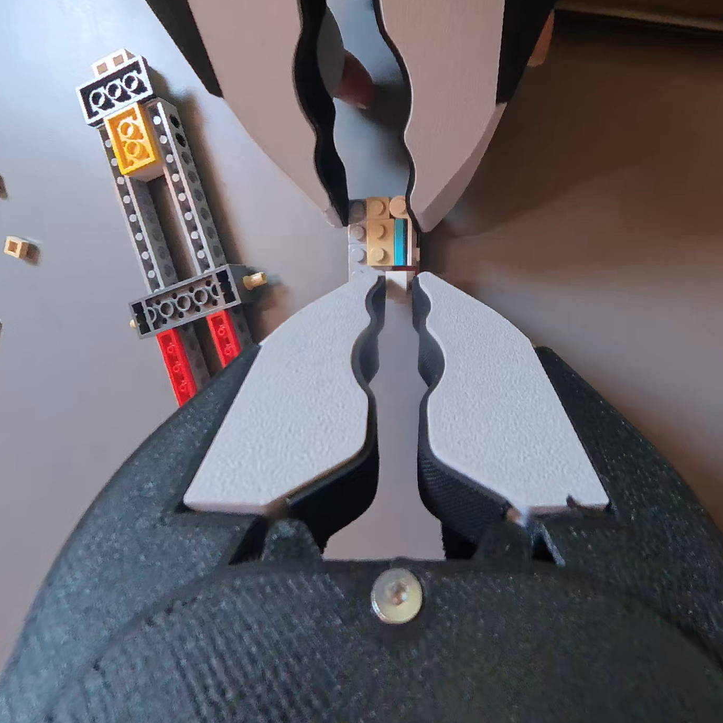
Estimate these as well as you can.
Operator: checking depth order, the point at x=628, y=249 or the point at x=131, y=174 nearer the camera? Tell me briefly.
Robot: The point at x=628, y=249.
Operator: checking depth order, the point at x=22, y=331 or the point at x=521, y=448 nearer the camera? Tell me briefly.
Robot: The point at x=521, y=448.
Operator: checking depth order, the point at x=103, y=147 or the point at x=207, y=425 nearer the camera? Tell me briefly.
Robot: The point at x=207, y=425.
